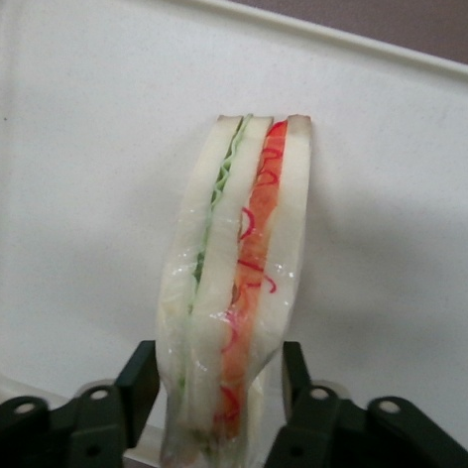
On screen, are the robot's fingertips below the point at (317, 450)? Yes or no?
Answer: no
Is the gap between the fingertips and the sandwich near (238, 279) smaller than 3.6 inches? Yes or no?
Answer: yes
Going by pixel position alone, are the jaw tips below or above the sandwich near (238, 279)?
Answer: below
